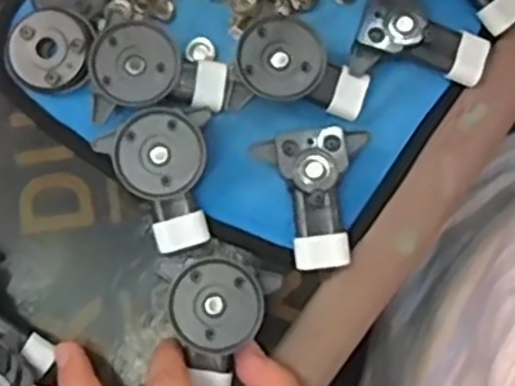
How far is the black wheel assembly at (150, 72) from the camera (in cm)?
38.8
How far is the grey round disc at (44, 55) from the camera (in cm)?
39.6
